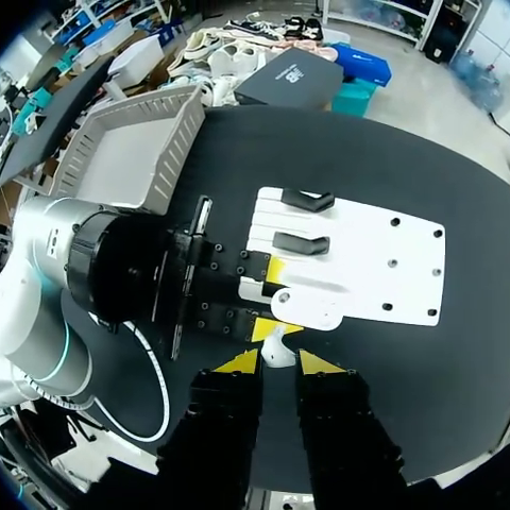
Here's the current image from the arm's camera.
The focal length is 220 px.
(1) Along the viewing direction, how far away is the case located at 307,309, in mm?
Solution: 148 mm or so.
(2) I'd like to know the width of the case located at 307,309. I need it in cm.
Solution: roughly 2.4 cm
